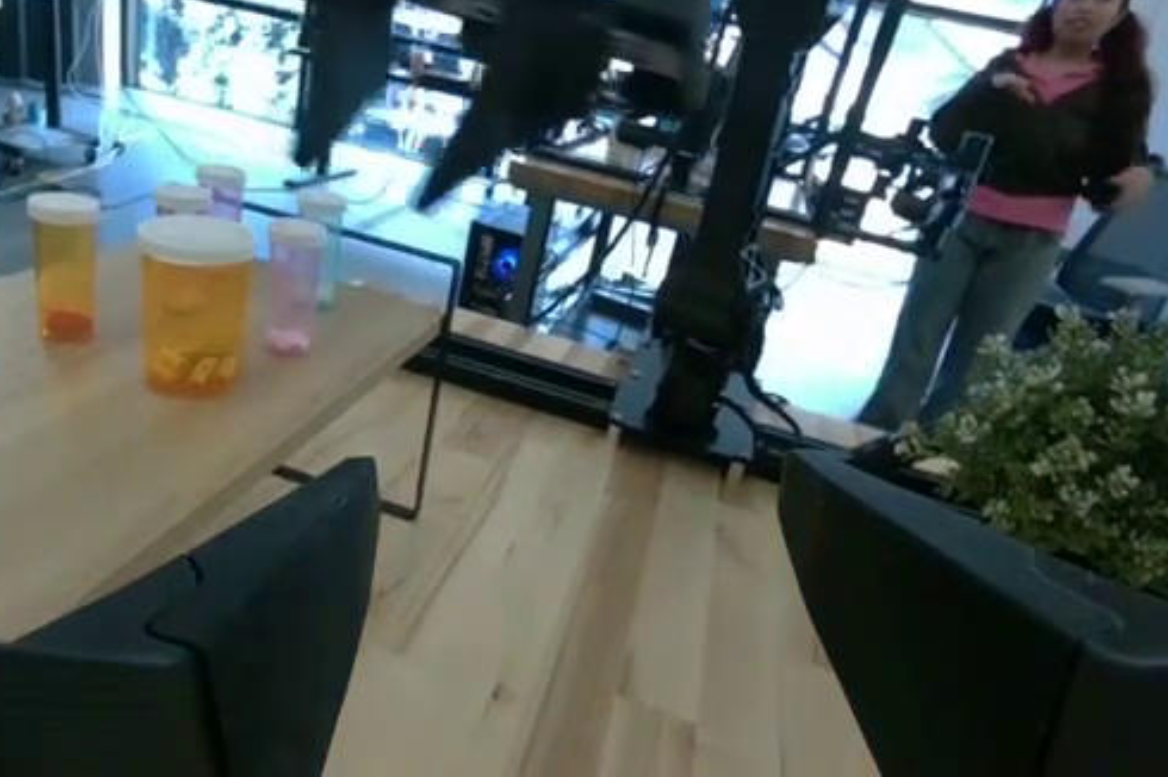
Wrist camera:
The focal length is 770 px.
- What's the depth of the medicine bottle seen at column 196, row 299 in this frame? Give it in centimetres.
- Depth: 30.0 cm.
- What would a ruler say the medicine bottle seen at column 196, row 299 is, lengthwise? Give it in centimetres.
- 7.6 cm.
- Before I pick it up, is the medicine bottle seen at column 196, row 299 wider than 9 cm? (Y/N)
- N.
